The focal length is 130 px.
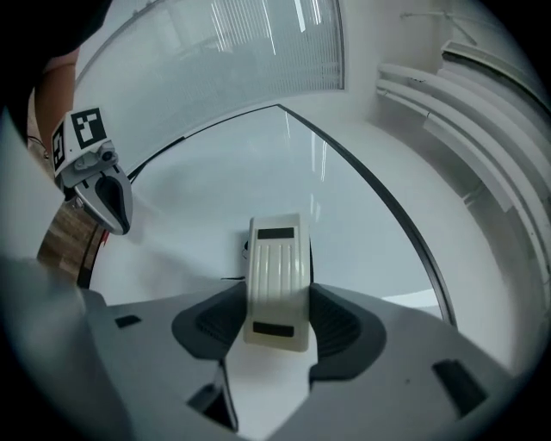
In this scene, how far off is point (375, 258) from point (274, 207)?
14.4cm

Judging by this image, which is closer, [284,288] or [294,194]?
[284,288]

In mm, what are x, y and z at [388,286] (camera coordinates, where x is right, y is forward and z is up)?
(116, 102, -69)

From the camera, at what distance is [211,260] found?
0.516ft

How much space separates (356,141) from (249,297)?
364 mm

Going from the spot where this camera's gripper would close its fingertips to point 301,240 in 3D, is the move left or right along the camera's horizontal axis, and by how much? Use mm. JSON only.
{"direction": "right", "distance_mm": 26}

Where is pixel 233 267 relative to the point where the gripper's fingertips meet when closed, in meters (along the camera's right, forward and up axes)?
(-0.046, 0.040, -0.004)

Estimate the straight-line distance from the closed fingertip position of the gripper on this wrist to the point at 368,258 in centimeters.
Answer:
10.8

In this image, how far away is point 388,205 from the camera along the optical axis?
150 mm

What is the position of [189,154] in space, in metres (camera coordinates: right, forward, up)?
(-0.323, 0.398, 0.241)

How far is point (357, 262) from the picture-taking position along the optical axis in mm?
123

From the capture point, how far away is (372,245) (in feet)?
0.422

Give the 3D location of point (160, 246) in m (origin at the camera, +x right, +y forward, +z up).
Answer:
(-0.215, 0.189, -0.050)

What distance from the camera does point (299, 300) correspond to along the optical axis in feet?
0.280

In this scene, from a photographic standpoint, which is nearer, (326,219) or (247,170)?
(326,219)

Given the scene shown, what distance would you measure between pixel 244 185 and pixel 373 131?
0.404 meters

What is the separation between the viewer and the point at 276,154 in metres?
0.263

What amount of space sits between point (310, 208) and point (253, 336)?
15.5cm

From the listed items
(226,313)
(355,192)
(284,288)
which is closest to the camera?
(226,313)

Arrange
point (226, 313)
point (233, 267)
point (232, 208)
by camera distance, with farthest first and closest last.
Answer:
point (232, 208), point (233, 267), point (226, 313)

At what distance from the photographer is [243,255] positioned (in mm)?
153

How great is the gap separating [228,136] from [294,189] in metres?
0.381

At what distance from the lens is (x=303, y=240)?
0.325 ft

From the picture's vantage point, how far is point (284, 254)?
9.8 centimetres

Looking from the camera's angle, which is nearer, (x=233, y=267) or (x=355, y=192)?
(x=233, y=267)

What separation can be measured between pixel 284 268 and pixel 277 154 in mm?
243

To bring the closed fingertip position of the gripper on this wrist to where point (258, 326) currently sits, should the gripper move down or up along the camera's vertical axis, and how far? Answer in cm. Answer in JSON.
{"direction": "down", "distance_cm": 3.0}
